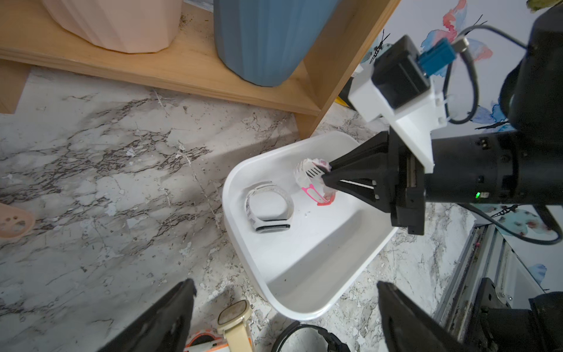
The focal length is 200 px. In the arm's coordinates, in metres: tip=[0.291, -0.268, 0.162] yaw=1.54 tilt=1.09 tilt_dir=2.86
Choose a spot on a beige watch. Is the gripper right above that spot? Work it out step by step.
Beige watch: pixel (233, 326)
Spot straight below the gripper: (226, 304)
Offset right in the picture ~ 0.003 m
Offset up in the picture ~ -0.017 m
Picture right, in the arm's axes = (cos(yaw), sin(yaw)) = (cos(1.54), sin(1.54)) = (0.031, 1.000)
Picture up, in the arm's axes = (-sin(yaw), cos(yaw)) = (-1.000, 0.031)
Move = offset right * picture right + offset up * picture up = 0.003 * (0.031, 1.000) + (-0.017) * (-1.000, 0.031) = (0.017, 0.002) m
Target = tip + move = (0.291, -0.268) + (0.017, 0.002) = (0.308, -0.266) m
Distance to move = sqrt(0.017**2 + 0.002**2) = 0.017 m
Lined up (within 0.02 m)? 0.017 < 0.02, so yes
